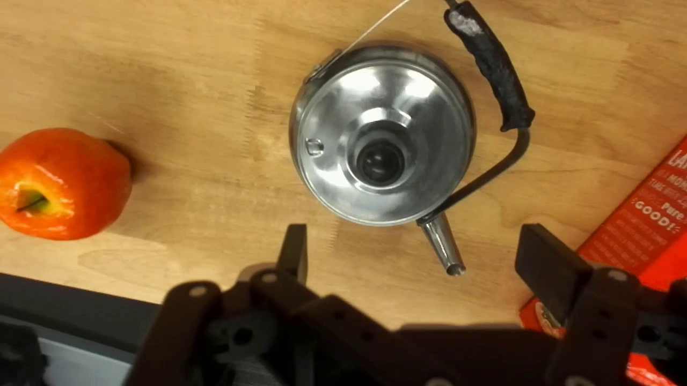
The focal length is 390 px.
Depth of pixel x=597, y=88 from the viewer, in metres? approximately 0.269 m
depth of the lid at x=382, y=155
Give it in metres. approximately 0.207 m
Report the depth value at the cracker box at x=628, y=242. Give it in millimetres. approximately 279 mm
